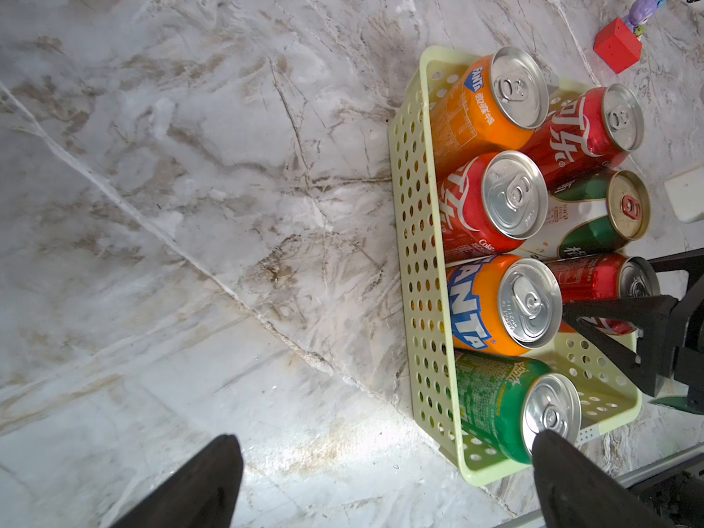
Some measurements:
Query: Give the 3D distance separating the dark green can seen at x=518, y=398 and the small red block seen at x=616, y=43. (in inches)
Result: approx. 19.5 in
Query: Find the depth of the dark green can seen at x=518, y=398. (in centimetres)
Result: approx. 18.9 cm
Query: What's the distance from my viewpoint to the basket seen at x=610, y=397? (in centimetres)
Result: approx. 29.9 cm
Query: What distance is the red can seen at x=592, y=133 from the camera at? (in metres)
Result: approx. 0.245 m
